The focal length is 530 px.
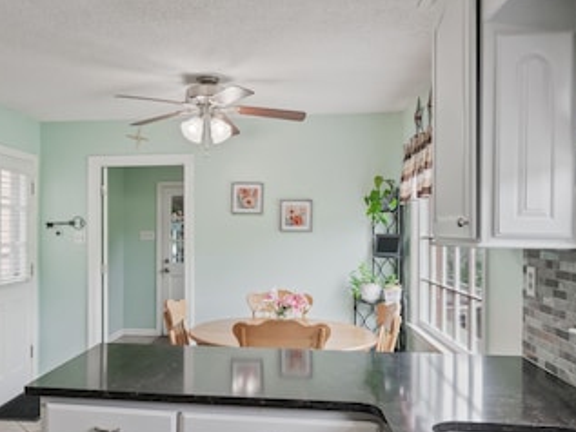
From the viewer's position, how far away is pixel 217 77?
3463 mm

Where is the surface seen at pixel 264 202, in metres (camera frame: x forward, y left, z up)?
(4.71, 0.23, 0.12)

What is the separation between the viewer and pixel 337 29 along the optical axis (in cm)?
275

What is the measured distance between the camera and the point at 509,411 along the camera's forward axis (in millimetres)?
1578

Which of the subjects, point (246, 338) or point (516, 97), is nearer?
point (516, 97)

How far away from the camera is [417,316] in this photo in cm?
447

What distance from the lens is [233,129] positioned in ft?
11.9

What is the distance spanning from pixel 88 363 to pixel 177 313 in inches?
69.9

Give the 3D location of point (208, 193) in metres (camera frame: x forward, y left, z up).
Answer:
(4.73, 0.74, 0.21)

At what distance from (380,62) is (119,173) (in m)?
4.63

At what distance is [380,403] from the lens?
1565 mm

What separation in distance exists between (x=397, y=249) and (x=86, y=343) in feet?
9.54

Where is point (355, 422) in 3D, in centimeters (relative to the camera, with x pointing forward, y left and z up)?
(156, -19, -60)

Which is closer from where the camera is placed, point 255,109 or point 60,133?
point 255,109

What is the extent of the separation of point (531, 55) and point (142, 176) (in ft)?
19.3

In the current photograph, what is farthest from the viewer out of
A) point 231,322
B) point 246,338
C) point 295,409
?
point 231,322

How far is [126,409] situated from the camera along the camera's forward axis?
5.12 feet

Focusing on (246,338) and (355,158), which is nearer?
(246,338)

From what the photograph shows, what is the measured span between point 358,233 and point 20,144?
3.05 metres

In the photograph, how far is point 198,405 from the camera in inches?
61.4

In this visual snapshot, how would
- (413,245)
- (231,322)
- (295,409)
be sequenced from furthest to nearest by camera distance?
(413,245) → (231,322) → (295,409)

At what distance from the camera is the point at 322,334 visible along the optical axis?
2.89m

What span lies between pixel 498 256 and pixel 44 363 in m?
3.98
